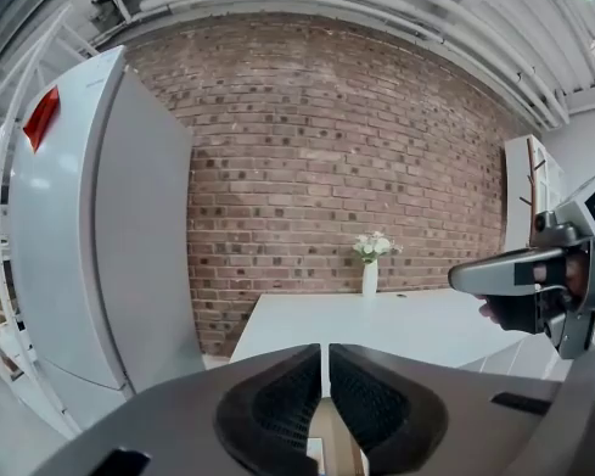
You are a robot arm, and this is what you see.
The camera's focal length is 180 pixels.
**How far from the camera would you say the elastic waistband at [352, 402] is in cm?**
No elastic waistband in view

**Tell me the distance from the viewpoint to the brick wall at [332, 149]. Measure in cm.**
88.5cm

